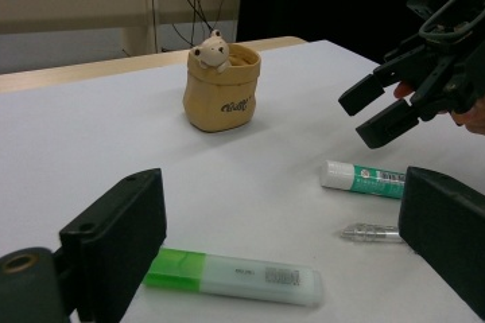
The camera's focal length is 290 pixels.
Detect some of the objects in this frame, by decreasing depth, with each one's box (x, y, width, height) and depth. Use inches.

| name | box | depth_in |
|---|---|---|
| beige pen holder | [183, 43, 78, 89] | 12.0 |
| green glue stick | [319, 160, 87, 39] | 10.9 |
| clear pen | [341, 223, 63, 19] | 9.8 |
| green glue stick | [144, 248, 179, 59] | 7.4 |

